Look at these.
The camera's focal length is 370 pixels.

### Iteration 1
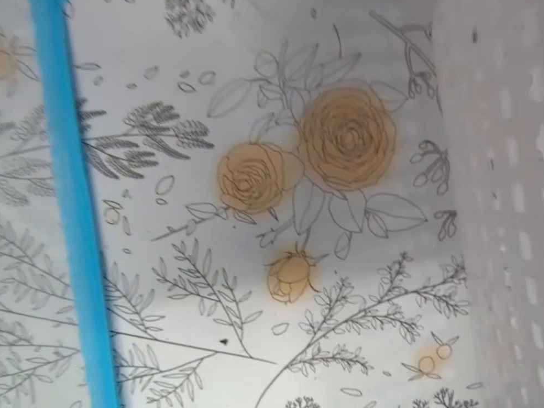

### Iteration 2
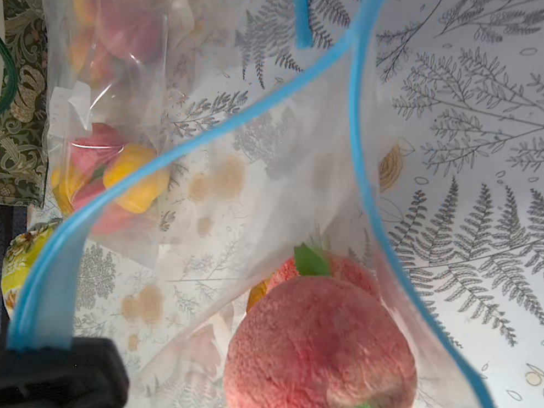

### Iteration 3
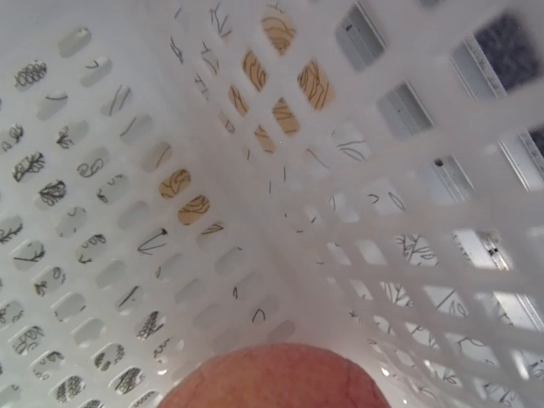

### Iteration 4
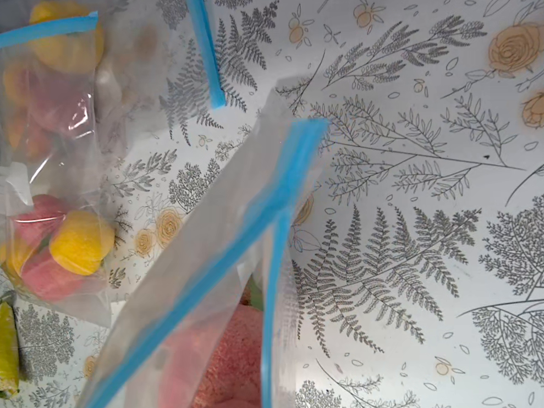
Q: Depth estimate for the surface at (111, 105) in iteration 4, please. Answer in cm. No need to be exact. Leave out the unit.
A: 44
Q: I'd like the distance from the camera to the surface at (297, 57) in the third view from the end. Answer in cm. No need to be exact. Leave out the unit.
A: 33
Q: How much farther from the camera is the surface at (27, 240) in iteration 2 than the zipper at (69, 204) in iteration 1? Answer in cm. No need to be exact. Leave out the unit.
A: 41
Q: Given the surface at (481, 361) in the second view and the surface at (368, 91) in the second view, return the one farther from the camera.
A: surface at (368, 91) in the second view
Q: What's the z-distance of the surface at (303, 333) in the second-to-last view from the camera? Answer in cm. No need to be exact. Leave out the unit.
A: 12
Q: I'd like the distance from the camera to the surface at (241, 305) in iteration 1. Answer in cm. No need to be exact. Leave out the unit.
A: 15
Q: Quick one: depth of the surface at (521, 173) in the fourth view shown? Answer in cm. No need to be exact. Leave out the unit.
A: 23
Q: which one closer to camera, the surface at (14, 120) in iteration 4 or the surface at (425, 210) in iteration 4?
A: surface at (425, 210) in iteration 4
